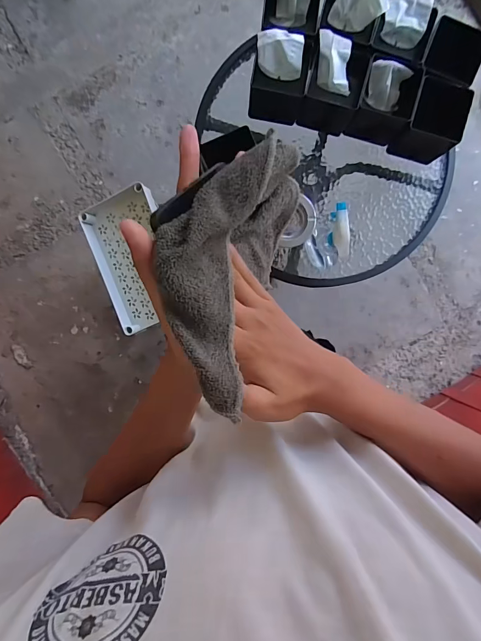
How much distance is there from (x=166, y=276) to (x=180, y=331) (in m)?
0.037

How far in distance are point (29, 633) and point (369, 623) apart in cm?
17.8

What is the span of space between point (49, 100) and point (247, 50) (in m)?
1.153

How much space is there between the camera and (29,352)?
153.3 centimetres

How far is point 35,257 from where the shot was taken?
4.970ft

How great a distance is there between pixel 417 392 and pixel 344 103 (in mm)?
1333

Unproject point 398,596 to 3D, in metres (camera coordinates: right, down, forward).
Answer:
(0.082, 0.144, 0.179)

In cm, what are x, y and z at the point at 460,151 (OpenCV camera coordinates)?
(98.4, -75.4, 153.4)

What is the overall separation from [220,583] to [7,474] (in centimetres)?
169.0

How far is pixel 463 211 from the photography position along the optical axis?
5.055 ft

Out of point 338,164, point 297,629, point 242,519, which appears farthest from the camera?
point 338,164

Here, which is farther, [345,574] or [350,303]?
[350,303]

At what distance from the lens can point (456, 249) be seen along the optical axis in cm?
155.1

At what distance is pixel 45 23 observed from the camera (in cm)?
148.2

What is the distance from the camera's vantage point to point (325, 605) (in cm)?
17.6

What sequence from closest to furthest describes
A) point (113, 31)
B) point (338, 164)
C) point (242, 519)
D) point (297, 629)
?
point (297, 629)
point (242, 519)
point (338, 164)
point (113, 31)

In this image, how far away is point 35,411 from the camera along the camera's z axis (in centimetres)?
155.0

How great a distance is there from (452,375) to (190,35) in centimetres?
192.1

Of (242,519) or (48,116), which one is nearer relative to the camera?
(242,519)

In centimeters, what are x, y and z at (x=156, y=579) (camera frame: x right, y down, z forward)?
(-4.8, 14.7, 19.5)

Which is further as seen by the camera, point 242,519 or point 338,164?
point 338,164

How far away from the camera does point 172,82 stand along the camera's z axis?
59.21 inches

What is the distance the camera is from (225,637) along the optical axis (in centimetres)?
16.6
